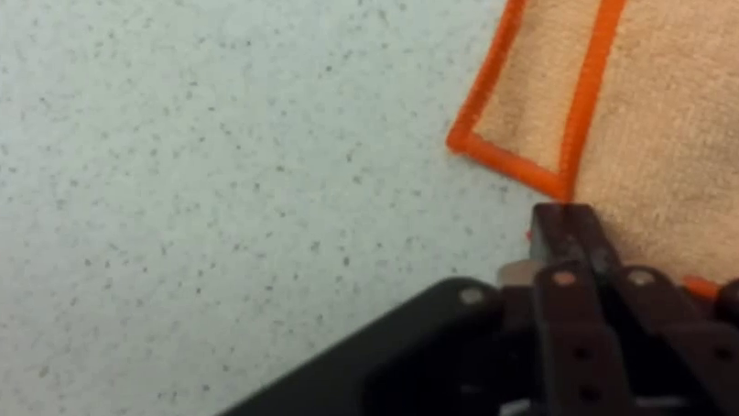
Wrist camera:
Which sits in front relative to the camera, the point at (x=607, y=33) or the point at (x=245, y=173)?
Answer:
point at (x=607, y=33)
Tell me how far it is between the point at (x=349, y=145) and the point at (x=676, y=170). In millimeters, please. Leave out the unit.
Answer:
86
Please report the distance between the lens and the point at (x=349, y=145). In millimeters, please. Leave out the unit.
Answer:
186
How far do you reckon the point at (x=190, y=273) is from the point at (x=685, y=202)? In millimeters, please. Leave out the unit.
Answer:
140
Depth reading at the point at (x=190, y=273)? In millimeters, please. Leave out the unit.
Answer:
205
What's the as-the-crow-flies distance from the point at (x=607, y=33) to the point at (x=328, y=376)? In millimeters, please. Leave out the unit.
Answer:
113
